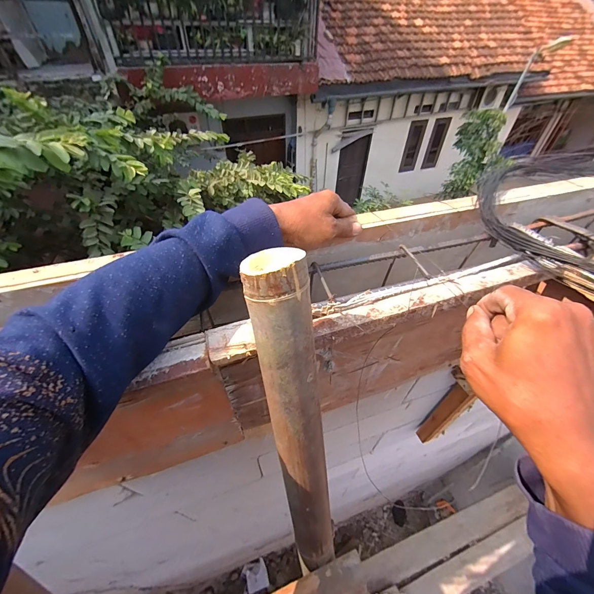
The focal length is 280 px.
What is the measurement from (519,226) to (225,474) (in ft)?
2.44

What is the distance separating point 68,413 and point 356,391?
40.0cm

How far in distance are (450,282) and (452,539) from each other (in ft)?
6.63

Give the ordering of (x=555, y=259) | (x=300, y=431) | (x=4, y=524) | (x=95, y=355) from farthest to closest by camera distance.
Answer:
1. (x=555, y=259)
2. (x=300, y=431)
3. (x=95, y=355)
4. (x=4, y=524)

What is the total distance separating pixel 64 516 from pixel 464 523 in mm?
2073

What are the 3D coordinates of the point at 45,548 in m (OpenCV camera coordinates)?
(-0.544, 0.544, 0.613)

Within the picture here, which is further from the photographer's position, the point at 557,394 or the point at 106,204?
the point at 106,204

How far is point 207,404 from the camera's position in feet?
1.23

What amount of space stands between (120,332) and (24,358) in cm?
5.4

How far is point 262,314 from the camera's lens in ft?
0.72

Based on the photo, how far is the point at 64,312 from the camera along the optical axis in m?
0.20

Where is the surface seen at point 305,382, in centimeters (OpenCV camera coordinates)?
(0.8, 7.7, 25.5)

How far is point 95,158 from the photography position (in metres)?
1.75

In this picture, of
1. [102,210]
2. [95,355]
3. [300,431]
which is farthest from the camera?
[102,210]

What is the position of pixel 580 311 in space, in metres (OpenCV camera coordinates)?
(0.183, 0.010, 0.183)

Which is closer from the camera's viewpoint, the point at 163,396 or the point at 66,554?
the point at 163,396

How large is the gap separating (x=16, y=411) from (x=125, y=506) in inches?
21.88

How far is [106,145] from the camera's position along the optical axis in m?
1.81

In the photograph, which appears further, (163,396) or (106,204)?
(106,204)

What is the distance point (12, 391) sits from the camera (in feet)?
0.56

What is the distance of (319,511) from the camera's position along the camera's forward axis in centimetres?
34.9

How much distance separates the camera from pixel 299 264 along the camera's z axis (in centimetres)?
20.8

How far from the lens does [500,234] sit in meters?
0.36
